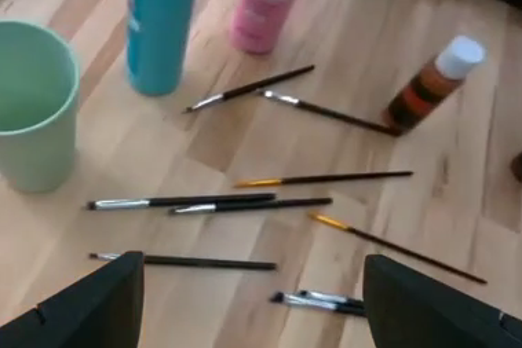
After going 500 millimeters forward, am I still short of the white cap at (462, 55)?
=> no
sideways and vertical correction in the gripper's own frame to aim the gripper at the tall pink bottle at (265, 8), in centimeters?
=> 3.2 centimeters right; 8.3 centimeters up
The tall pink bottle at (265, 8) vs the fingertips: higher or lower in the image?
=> higher
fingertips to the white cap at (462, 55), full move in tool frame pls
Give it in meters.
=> 0.178 meters right; 0.047 meters up; 0.262 meters forward
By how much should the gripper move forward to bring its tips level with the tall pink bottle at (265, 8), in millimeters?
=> 320 millimeters
